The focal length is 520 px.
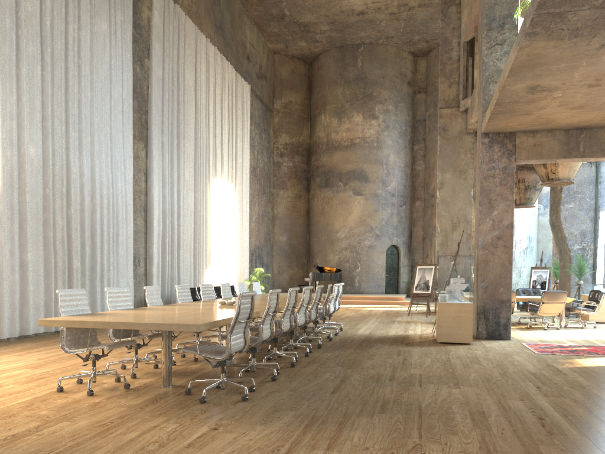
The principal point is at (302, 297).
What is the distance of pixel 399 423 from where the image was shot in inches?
165

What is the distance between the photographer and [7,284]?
873 cm

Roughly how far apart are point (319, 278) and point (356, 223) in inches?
128

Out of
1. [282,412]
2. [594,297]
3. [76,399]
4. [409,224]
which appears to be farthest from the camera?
[409,224]

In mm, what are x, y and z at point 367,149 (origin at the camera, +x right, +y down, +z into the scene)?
(2922, -6681, 23454)

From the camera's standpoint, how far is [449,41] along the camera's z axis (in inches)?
646

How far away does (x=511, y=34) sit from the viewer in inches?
374

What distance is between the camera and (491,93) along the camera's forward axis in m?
9.61

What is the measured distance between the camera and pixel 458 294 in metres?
24.5

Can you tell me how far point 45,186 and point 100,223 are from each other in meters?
1.75

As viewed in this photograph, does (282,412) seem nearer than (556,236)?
Yes

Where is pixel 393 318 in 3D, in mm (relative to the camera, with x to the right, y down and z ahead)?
(2549, 588, 14500)

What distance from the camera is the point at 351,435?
12.6 ft

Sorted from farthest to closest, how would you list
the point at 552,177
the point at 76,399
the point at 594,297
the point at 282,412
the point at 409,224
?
1. the point at 409,224
2. the point at 552,177
3. the point at 594,297
4. the point at 76,399
5. the point at 282,412

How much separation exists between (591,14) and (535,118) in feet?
11.9

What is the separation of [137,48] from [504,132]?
9012mm

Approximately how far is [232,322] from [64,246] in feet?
22.0

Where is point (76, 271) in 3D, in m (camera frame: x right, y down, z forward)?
(-4.55, -0.52, 10.45)

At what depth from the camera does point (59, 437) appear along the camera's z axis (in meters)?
3.75

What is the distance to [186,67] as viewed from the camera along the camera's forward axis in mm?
15130

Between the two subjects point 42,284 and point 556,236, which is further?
point 556,236

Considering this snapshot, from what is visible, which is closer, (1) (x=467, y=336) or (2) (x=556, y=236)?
(1) (x=467, y=336)

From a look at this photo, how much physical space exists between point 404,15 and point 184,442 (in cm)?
2154
